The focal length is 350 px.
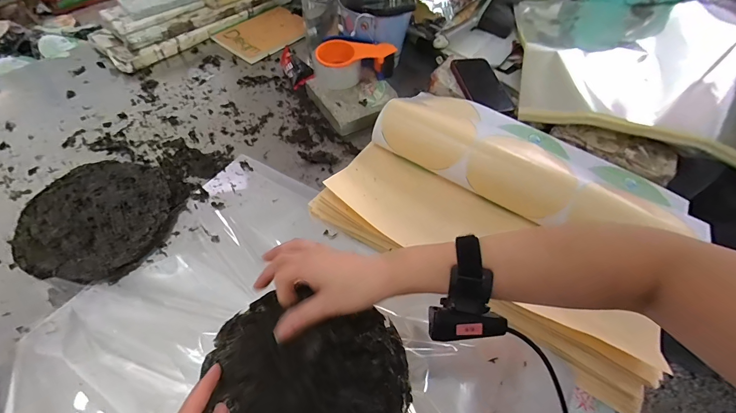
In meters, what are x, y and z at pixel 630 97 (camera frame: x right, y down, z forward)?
(0.550, -0.230, 0.727)

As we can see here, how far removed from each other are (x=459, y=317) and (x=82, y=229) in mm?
523

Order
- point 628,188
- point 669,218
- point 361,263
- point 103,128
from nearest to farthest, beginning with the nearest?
point 361,263
point 669,218
point 628,188
point 103,128

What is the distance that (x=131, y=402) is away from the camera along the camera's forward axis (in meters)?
0.365

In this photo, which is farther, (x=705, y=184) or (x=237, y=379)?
(x=705, y=184)

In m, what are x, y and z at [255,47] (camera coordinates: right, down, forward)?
(-0.250, -0.354, 0.775)

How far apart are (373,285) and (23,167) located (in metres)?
0.641

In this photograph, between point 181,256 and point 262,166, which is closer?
point 181,256

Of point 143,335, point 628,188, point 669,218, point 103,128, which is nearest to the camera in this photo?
point 143,335

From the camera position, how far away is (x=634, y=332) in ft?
1.325

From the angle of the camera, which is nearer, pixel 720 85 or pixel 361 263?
pixel 361 263

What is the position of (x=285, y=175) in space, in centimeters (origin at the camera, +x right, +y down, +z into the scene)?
(-14.1, -5.2, 59.4)

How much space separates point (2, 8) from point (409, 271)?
2831 millimetres

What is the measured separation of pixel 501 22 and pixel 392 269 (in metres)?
0.768

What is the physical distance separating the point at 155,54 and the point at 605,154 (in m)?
0.899

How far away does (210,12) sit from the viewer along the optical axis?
79.3 cm

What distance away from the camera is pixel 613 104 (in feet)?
2.623

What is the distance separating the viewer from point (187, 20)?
2.517 feet

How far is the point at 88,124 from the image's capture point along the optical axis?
634 mm

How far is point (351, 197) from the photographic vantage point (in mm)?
521

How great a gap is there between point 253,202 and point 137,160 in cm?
22.7

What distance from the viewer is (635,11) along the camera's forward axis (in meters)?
0.833

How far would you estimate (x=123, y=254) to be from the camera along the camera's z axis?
1.563 ft
